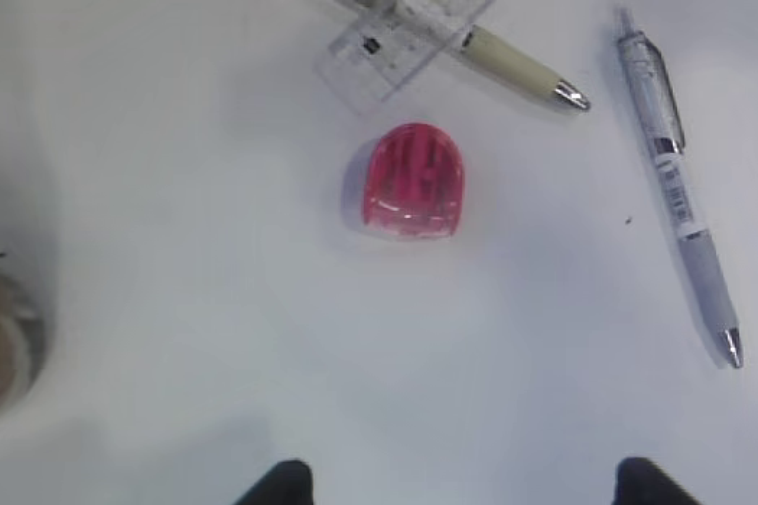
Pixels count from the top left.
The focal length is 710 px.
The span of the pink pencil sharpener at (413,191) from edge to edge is 3.5 centimeters.
